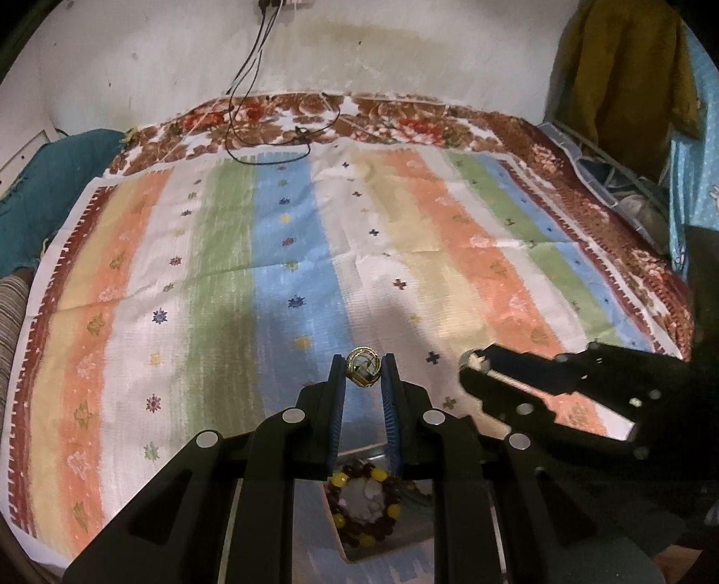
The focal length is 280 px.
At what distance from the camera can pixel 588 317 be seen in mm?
389

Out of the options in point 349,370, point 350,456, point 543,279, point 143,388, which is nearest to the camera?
point 349,370

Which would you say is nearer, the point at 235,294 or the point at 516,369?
the point at 516,369

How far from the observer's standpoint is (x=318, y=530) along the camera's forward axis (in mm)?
184

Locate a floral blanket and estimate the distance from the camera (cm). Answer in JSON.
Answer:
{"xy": [404, 117], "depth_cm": 76.7}

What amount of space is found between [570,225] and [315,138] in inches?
29.11

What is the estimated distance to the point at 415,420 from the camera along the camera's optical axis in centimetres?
7.7

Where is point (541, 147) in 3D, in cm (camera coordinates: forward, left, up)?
(83.8, -71.8, 57.7)

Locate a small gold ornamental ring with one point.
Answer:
(364, 368)

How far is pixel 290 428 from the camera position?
71mm

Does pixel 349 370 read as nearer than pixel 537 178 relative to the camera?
Yes

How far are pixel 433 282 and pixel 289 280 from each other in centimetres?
19.9

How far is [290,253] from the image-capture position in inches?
15.74

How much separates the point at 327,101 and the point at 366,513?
0.966 metres

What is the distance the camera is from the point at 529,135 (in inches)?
33.45

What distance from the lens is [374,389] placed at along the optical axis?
0.952 ft

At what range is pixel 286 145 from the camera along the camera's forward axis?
0.633m

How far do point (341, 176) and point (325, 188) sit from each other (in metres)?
0.060

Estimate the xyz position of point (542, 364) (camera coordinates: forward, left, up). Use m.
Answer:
(0.125, -0.099, -0.039)

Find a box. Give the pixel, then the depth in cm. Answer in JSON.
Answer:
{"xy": [410, 524], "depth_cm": 19.5}
